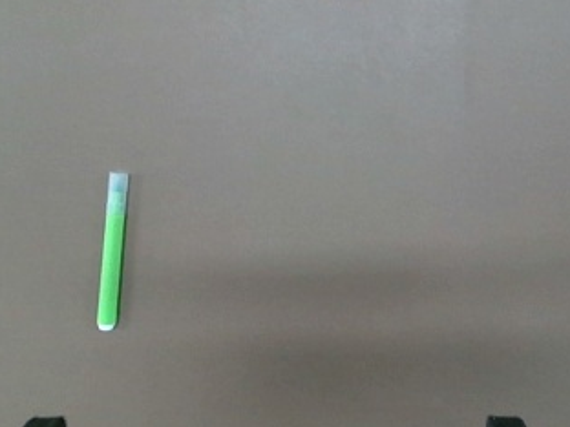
(1) Depth reading at the point at column 455, row 343 in centimeters? A rough figure will do.
Solution: 57
(2) Give the depth of the green pen at column 112, row 250 relative to the camera. (Unit: centimeters) A rough figure will do.
Solution: 60
(3) depth of the point at column 559, row 269
(Unit: centimeters) A rough figure will do.
Solution: 55
(4) Could you estimate how far the point at column 552, row 416 is from the camera in centimeters? A rough figure will do.
Solution: 57
(5) What's the distance between the point at column 510, row 320 and the green pen at column 112, row 250 in centimeters? A rough figure will do.
Solution: 33
(6) How far off is the point at column 123, row 333 from whoever took this picture in centimeters? A rough figure will do.
Solution: 61
